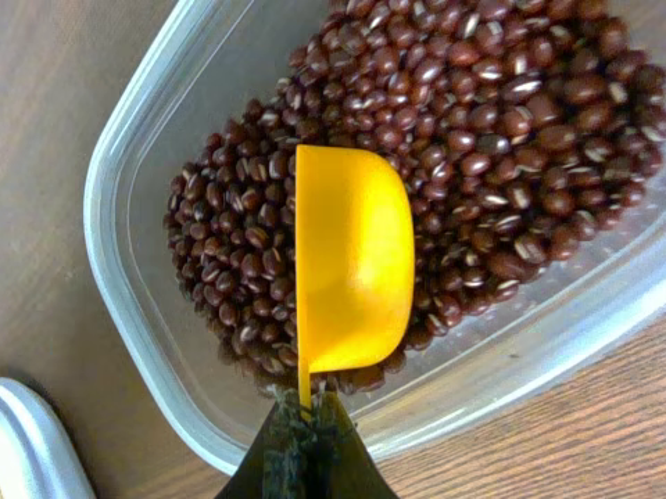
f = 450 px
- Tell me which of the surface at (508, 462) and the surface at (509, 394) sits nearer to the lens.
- the surface at (509, 394)
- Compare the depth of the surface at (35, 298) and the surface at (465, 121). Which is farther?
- the surface at (35, 298)
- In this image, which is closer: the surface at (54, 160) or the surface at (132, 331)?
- the surface at (132, 331)
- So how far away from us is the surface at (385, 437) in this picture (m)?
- 0.098 meters
